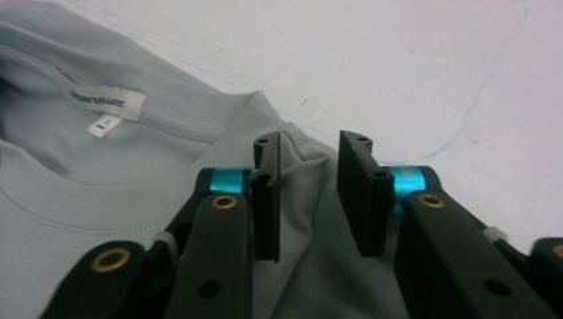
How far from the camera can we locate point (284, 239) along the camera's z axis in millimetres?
101

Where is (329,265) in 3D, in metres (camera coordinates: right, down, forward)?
(0.017, 0.036, 0.098)

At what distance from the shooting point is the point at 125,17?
0.231 m

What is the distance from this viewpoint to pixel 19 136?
0.533 ft

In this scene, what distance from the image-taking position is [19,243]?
0.108 meters

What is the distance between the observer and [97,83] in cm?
17.4

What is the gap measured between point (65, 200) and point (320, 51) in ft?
0.512

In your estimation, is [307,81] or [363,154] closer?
[363,154]

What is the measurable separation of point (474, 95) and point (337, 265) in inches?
4.73

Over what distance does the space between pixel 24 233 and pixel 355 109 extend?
0.510 feet

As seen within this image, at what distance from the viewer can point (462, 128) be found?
14.1 centimetres

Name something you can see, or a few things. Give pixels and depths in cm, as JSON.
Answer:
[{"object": "neck label", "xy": [106, 101], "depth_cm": 16.9}]

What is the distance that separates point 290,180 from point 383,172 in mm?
40

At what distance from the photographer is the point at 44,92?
0.176 metres

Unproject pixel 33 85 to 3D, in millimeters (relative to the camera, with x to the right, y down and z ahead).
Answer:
(-152, -45, 176)

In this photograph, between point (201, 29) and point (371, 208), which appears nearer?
point (371, 208)

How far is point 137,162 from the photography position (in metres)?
0.143

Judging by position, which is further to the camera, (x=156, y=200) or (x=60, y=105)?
(x=60, y=105)
